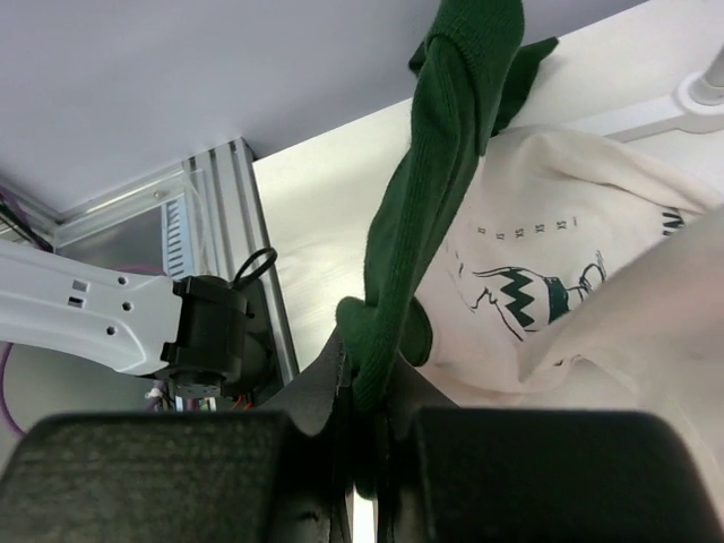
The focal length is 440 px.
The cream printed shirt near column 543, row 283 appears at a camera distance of 41.6 cm.
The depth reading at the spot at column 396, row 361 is 10.7 cm.
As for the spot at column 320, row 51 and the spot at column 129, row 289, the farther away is the spot at column 320, row 51.
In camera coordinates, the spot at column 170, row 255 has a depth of 53.9 cm.
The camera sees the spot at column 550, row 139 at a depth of 45.3 cm.
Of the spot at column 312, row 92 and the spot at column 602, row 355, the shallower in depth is the spot at column 602, row 355.
